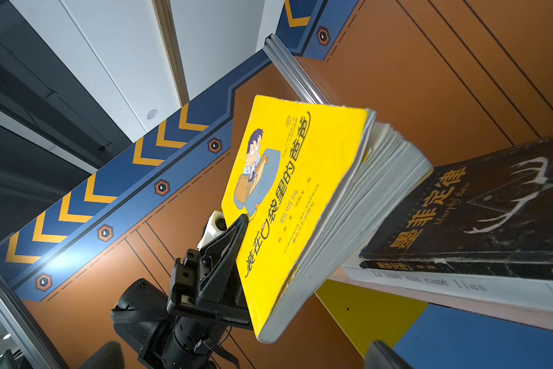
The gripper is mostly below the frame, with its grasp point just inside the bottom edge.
Input: if the hand moves 50 millimetres straight ahead, does it still fall short of the yellow cartoon book
Answer yes or no.
Output: yes
Input: Which way should I jog the tool to line it up with the yellow cartoon book, left or right?
Output: right
Input: Along the approach direction, how far is the black cover at (539, 186) past the fingertips?
Output: 105 millimetres
Input: Report the horizontal and vertical correction that brings the gripper in line with the black cover at (539, 186).
Output: right: 214 millimetres, then up: 19 millimetres
